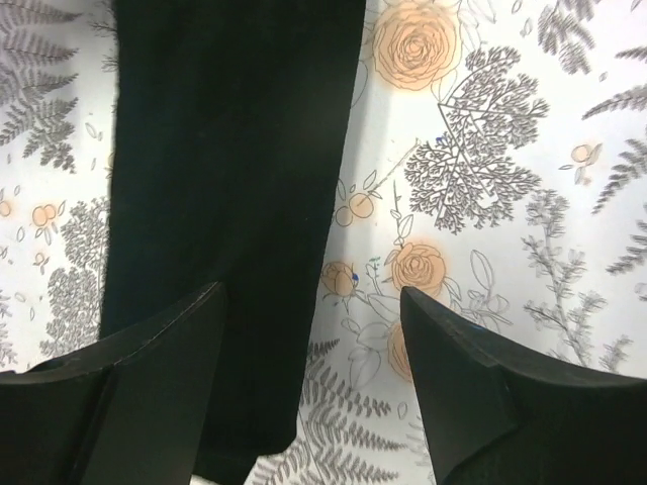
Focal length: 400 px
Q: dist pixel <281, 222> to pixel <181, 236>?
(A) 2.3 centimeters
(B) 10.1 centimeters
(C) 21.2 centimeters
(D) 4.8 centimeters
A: (D) 4.8 centimeters
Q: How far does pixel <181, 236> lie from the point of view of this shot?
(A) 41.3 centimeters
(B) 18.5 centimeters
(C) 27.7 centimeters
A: (B) 18.5 centimeters
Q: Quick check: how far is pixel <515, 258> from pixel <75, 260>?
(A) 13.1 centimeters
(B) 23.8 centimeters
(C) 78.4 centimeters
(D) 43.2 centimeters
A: (B) 23.8 centimeters
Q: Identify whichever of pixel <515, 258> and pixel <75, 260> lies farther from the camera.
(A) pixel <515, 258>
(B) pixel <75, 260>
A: (B) pixel <75, 260>
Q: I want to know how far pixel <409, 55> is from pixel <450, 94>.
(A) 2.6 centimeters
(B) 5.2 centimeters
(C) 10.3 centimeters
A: (A) 2.6 centimeters
